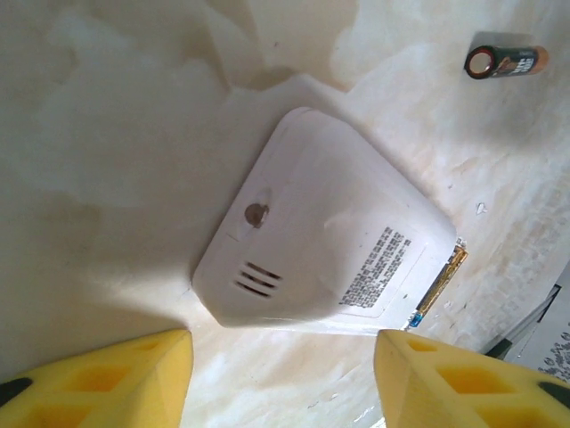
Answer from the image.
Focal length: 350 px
<question>Distance and direction, both horizontal and vertical, from the gripper's aim to the printed label seen at (378, 267)?</question>
<answer>The move is 1.1 inches right and 0.5 inches up.</answer>
<question>How far is the printed label seen at (378, 267) in front of your fingers, counting only the direction they point?</question>
<answer>The printed label seen at (378, 267): 0.7 inches.</answer>
